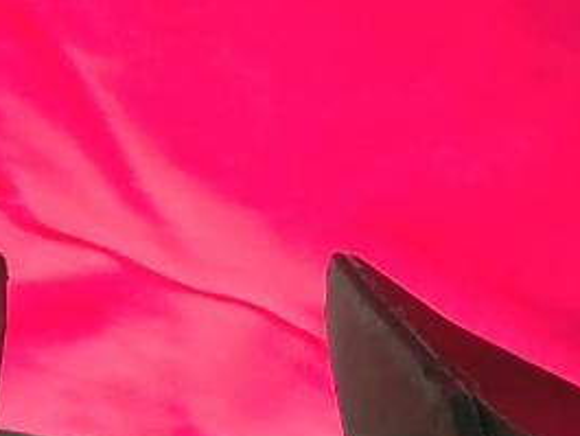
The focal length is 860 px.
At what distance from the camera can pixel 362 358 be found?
13.0 centimetres

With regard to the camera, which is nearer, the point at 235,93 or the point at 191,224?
the point at 235,93

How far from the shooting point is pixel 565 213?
0.643 feet

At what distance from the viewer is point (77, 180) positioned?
0.239m

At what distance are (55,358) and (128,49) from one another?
119 mm

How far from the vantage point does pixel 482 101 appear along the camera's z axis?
0.188m

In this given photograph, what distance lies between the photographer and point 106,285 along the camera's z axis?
0.844 ft

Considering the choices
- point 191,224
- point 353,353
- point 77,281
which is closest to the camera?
point 353,353

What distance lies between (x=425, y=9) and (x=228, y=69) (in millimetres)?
48

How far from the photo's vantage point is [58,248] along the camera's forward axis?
0.843ft

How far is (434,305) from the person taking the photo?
21.8cm

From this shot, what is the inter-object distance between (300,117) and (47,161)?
8.0cm

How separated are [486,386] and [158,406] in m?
0.196

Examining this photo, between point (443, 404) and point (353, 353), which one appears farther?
point (353, 353)

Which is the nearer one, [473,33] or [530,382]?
[530,382]

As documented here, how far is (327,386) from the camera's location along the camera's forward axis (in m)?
0.244

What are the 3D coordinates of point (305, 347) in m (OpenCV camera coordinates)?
(0.003, 0.035, 0.240)

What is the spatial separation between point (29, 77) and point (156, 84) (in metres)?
0.038

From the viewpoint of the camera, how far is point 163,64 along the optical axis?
0.206 m

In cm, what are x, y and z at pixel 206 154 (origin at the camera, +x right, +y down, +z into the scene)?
(-2.1, -1.6, 21.5)

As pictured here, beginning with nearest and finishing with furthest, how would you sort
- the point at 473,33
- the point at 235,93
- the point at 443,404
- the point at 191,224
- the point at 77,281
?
the point at 443,404 < the point at 473,33 < the point at 235,93 < the point at 191,224 < the point at 77,281

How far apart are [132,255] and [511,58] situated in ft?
0.397

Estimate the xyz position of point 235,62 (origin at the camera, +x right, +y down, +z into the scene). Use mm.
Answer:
(-13, -36, 199)
